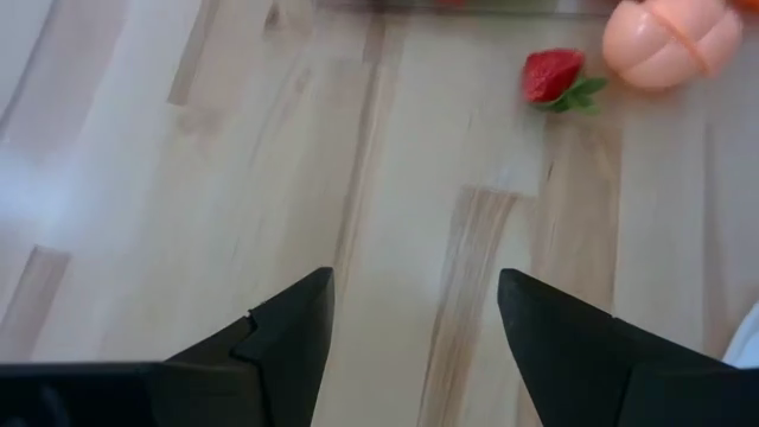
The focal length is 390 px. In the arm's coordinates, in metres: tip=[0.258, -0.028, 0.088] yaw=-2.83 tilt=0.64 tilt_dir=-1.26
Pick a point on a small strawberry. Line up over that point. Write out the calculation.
Small strawberry: pixel (554, 75)
Going straight down, the gripper lands at: (402, 306)
Gap right in the image ≈ 0.077 m
Gap up in the image ≈ 0.113 m
Image right, in the arm's axes = (cos(yaw), sin(yaw)) = (cos(-2.83), sin(-2.83)) = (-0.952, -0.307)
Image up, in the arm's axes = (-sin(yaw), cos(yaw)) = (0.307, -0.952)
Move = gap right × image right + gap up × image up = 0.077 × (-0.952, -0.307) + 0.113 × (0.307, -0.952) = (-0.039, -0.131) m
Target = tip + move = (0.258, -0.028) + (-0.039, -0.131) = (0.219, -0.159) m
Distance to move = √((-0.039)² + (-0.131)²) = 0.137 m
Lined up to begin with (within 0.02 m)? 0.137 ≥ 0.02, so no
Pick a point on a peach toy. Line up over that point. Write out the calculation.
Peach toy: pixel (670, 43)
Going straight down, the gripper lands at: (402, 306)
Gap right in the image ≈ 0.129 m
Gap up in the image ≈ 0.120 m
Image right, in the arm's axes = (cos(yaw), sin(yaw)) = (cos(-2.83), sin(-2.83)) = (-0.952, -0.307)
Image up, in the arm's axes = (-sin(yaw), cos(yaw)) = (0.307, -0.952)
Move = gap right × image right + gap up × image up = 0.129 × (-0.952, -0.307) + 0.120 × (0.307, -0.952) = (-0.086, -0.154) m
Target = tip + move = (0.258, -0.028) + (-0.086, -0.154) = (0.172, -0.182) m
Distance to move = √((-0.086)² + (-0.154)²) = 0.176 m
Lined up to begin with (within 0.02 m)? 0.176 ≥ 0.02, so no
